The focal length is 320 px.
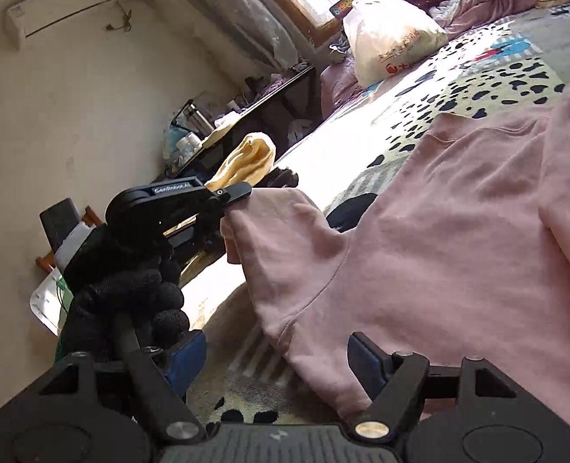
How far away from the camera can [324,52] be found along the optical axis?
1749 mm

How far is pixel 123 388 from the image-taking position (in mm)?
72

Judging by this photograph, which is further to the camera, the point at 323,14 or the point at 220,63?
the point at 220,63

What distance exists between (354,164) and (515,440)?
1.576 ft

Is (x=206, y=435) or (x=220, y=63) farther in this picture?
(x=220, y=63)

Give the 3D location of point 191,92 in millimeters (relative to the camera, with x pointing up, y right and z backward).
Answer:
(980, -635, -2033)

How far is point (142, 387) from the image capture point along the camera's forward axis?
2.56 inches

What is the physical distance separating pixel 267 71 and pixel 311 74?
1.006ft

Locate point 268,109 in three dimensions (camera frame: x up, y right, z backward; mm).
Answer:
(888, -115, -2235)

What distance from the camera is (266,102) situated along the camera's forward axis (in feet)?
5.283

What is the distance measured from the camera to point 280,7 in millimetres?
1668

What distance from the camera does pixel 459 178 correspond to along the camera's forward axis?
0.807ft

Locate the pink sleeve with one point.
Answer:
[277,222]

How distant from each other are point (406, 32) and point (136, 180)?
153.8cm

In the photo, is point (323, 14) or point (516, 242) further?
point (323, 14)

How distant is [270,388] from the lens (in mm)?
219

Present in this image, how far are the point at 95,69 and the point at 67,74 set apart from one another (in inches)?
7.64

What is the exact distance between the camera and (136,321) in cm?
18.3
